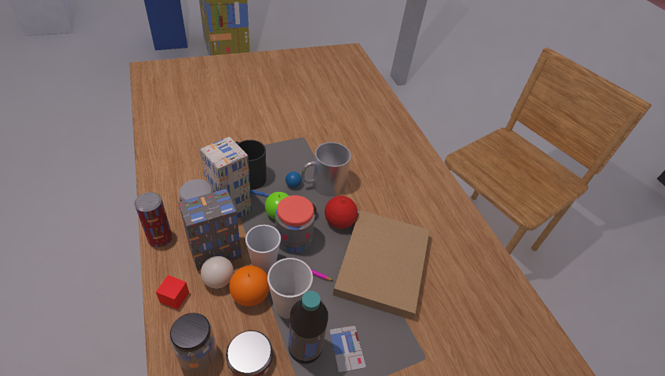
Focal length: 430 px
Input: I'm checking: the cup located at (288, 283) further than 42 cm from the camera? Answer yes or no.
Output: Yes.
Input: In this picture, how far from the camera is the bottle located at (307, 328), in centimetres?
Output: Roughly 72.8 cm.
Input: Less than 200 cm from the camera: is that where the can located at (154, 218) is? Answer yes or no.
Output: Yes.
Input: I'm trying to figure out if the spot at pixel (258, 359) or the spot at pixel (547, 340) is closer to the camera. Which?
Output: The spot at pixel (258, 359).
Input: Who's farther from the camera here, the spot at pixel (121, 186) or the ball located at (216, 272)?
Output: The spot at pixel (121, 186).
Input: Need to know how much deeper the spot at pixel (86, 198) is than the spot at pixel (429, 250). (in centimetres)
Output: Roughly 97.9 cm.
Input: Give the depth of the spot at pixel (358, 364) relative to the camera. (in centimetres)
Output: Roughly 83.6 cm.
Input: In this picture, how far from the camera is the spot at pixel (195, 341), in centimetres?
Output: Roughly 73.5 cm.
